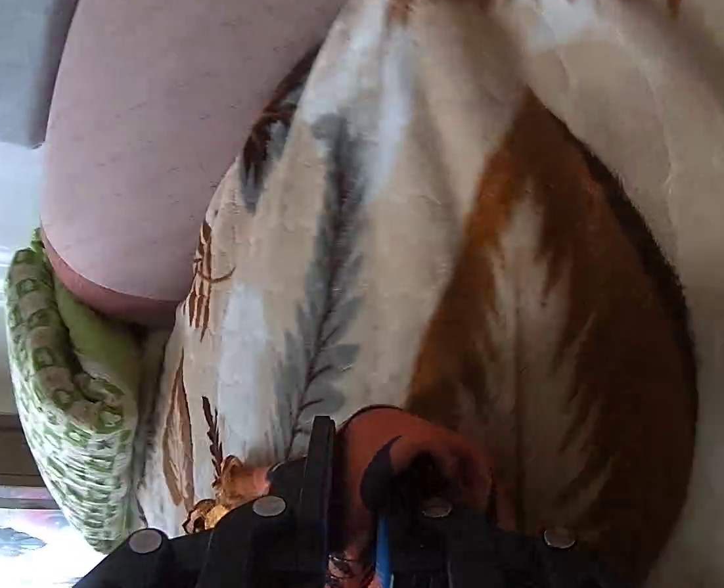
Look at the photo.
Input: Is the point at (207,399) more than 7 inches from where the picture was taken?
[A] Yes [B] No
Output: [A]
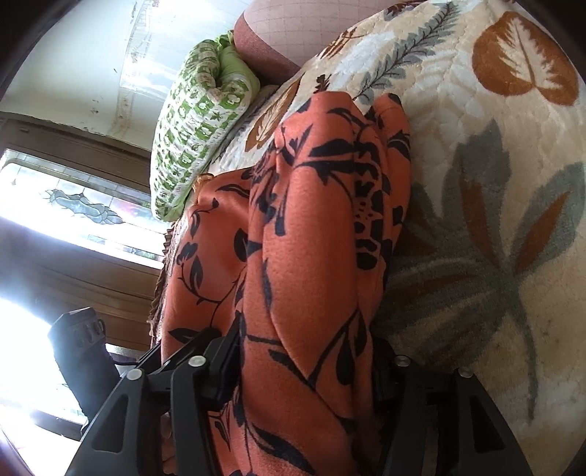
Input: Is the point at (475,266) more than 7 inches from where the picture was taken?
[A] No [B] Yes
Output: [A]
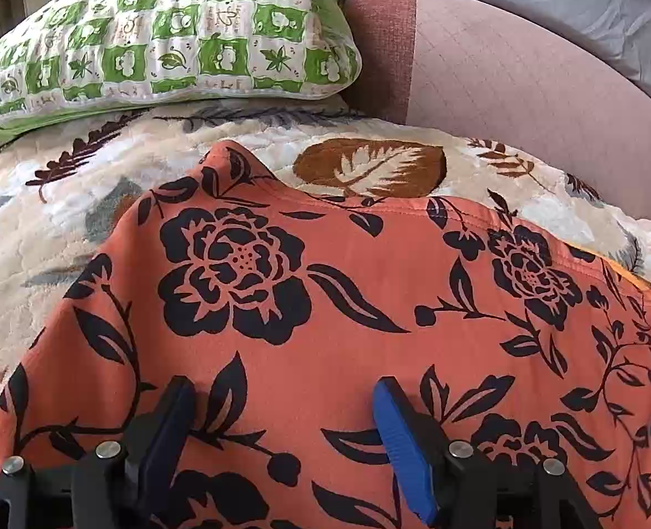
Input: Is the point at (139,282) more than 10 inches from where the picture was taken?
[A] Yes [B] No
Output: [B]
